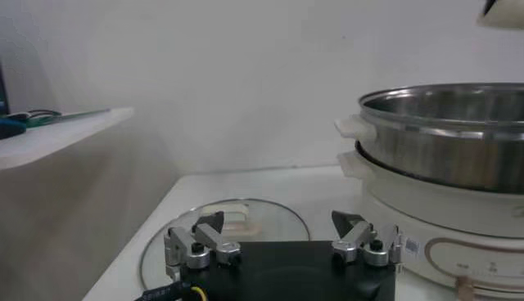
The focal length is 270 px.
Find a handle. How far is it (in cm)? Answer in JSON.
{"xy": [354, 128], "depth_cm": 36.9}
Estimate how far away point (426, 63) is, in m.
0.644
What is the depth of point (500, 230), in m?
0.280
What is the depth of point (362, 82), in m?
0.665
